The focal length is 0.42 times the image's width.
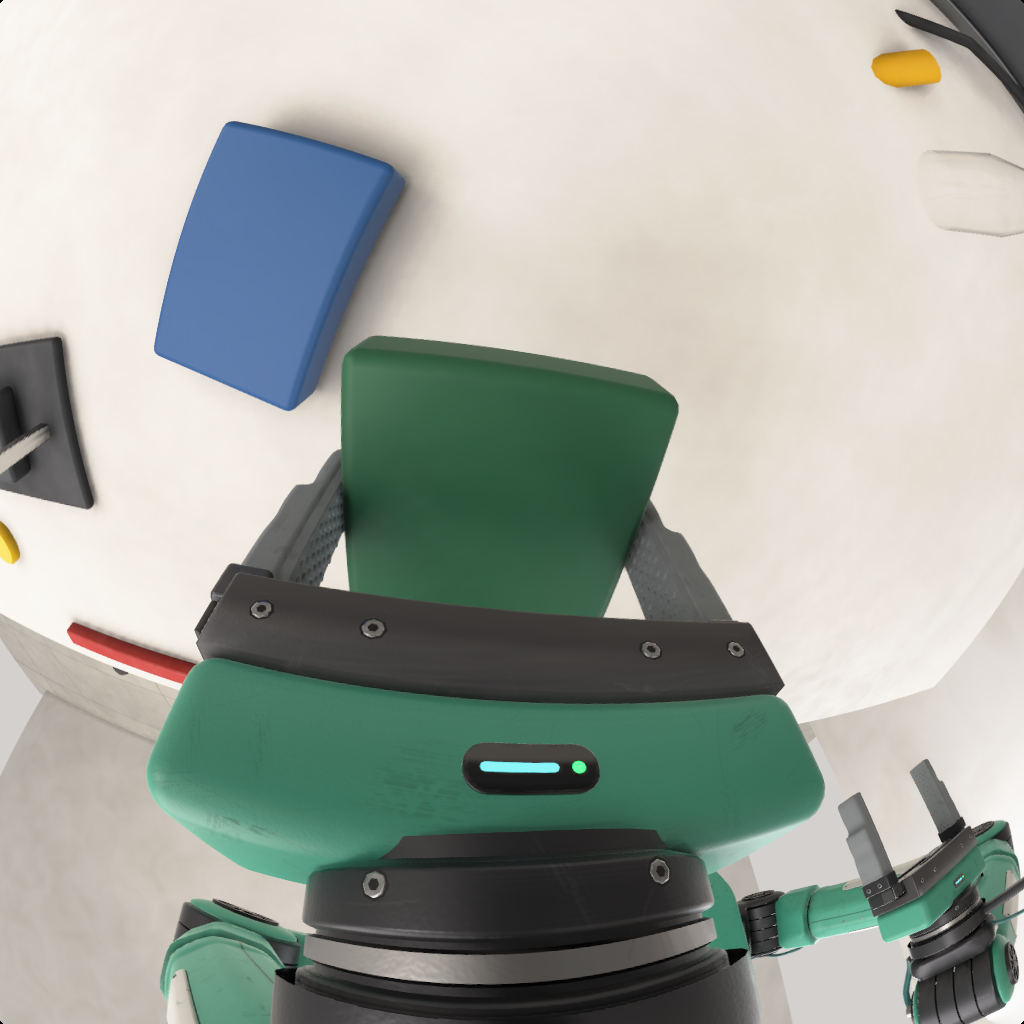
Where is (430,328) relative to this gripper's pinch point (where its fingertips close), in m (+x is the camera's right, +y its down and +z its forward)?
(-0.045, -0.111, 0.097)

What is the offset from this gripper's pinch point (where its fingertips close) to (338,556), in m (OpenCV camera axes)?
(-0.142, 0.046, 0.189)

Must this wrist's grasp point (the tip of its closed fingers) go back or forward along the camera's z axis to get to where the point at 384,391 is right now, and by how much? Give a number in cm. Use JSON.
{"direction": "back", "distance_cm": 5.2}

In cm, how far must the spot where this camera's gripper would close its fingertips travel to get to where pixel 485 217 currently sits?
18.3

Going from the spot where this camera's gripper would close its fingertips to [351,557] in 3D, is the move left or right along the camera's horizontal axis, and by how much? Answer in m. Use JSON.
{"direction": "left", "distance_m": 0.047}

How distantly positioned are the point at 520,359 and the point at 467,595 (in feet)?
0.271

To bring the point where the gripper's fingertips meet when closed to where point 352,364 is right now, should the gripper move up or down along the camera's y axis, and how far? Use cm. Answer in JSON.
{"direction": "up", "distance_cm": 3.2}

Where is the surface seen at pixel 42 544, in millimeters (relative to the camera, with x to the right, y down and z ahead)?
(-613, 42, 327)

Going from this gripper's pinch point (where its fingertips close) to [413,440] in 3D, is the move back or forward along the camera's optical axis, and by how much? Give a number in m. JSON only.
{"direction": "back", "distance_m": 0.044}

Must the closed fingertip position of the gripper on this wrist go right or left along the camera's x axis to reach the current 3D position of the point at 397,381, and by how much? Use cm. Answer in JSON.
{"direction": "left", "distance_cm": 2.3}

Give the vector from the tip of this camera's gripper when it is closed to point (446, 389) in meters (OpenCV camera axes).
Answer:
(-0.010, -0.025, -0.051)

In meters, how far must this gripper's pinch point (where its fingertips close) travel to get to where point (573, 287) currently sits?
0.168

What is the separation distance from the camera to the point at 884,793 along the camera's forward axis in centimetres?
120.8

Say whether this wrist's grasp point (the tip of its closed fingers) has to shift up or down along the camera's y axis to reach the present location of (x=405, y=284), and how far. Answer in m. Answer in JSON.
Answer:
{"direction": "up", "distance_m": 0.136}

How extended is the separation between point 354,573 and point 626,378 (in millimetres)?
112

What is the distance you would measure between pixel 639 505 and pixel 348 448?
0.302 feet

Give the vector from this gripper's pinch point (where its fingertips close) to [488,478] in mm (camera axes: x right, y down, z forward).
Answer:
(1, -2, -36)

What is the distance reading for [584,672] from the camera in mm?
70

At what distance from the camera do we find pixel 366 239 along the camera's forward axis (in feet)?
0.668

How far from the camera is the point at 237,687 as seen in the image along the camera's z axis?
0.169 feet
